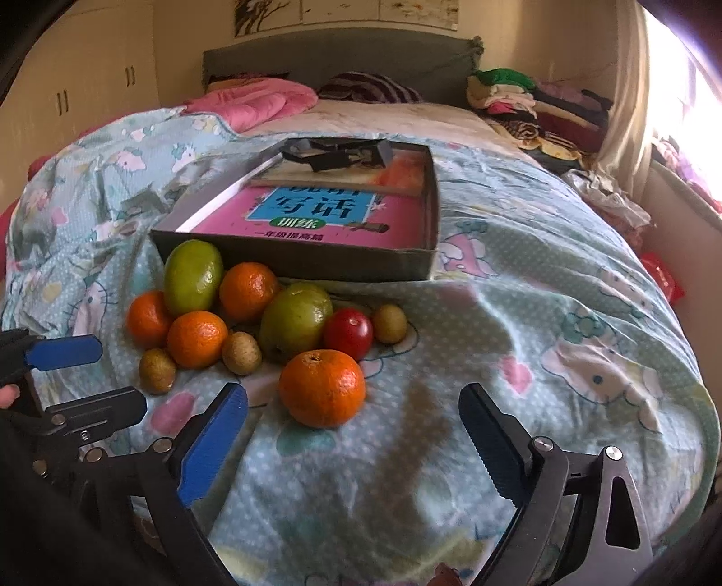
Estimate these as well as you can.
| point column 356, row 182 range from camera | 284 millimeters |
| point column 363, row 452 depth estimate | 115 millimeters |
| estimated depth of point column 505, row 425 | 74 millimeters |
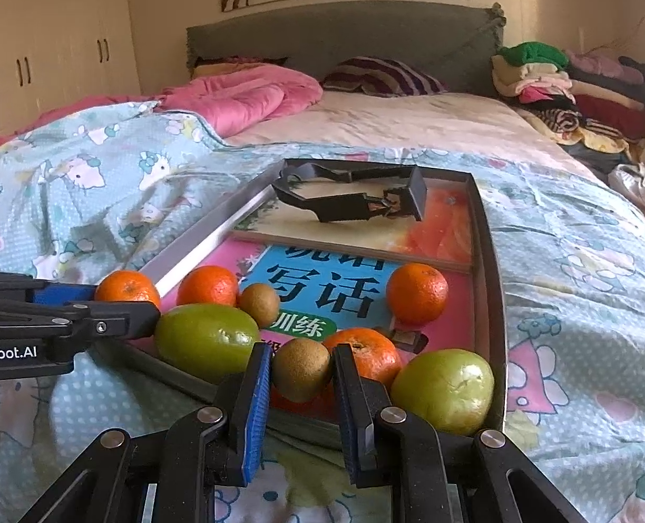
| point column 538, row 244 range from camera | 252 millimeters |
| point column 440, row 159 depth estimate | 438 millimeters |
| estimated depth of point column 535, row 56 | 1138 millimeters |
